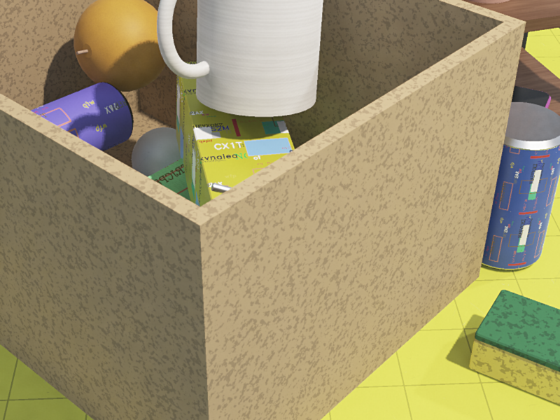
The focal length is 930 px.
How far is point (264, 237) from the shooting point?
18.76 inches

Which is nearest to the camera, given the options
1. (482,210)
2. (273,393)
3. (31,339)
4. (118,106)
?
(273,393)

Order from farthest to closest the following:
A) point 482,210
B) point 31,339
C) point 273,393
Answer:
point 482,210
point 31,339
point 273,393

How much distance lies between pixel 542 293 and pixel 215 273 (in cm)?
36.2

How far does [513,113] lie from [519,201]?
6.7cm

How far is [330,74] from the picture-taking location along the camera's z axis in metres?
0.74

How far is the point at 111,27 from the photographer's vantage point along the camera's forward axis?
0.75m

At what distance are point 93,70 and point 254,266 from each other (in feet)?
1.16

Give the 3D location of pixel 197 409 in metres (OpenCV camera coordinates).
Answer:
(-0.045, 0.110, 0.513)

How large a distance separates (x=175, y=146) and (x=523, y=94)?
1.226 feet

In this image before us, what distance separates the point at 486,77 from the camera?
0.60 m

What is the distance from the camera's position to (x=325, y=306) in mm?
560

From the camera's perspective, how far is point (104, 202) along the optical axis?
481 mm

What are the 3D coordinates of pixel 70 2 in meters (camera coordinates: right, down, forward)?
(-0.184, -0.182, 0.817)

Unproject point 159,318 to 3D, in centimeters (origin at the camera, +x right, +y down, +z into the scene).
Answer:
(-6.4, 5.8, 49.6)

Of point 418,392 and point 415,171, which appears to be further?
point 418,392

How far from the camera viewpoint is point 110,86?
766mm

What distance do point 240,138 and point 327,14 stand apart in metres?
0.13

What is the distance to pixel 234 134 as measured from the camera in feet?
2.17

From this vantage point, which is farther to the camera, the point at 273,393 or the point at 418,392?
the point at 418,392

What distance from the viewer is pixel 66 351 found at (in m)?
0.60

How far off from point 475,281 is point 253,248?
0.32 metres

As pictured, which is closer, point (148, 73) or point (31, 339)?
point (31, 339)
